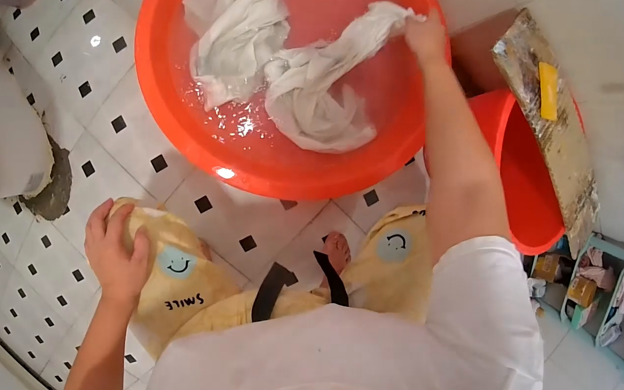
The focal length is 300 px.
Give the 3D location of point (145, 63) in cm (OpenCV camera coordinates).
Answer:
(-32.1, -26.3, 49.2)

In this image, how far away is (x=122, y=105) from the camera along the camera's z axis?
0.622 m

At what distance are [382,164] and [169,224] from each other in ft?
1.620

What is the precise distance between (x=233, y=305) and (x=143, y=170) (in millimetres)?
457

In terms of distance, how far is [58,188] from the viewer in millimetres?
623

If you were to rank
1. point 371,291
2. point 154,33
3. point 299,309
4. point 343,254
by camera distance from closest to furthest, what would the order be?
point 299,309, point 371,291, point 154,33, point 343,254

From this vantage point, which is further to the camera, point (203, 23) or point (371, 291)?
point (203, 23)

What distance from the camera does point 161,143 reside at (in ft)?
2.181

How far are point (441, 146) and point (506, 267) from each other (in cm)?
17.0

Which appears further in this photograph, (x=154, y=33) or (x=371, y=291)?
(x=154, y=33)

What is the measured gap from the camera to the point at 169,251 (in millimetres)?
390

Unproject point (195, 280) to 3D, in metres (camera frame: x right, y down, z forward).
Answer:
(-0.174, 0.132, 0.425)

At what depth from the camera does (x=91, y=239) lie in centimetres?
32.4

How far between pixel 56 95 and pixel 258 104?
587 mm

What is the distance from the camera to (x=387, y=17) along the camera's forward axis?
57.5 centimetres

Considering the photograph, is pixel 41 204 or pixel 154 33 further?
pixel 41 204

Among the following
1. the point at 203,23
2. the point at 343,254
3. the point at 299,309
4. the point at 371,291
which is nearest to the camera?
the point at 299,309

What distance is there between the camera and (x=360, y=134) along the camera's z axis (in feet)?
2.236

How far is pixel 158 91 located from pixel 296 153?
31.9 cm

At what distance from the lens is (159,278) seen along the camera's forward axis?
37.2cm

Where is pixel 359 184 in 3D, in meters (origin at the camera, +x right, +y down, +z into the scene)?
(0.111, -0.025, 0.700)

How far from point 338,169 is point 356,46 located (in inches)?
11.00

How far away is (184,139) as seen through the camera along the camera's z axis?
545 mm
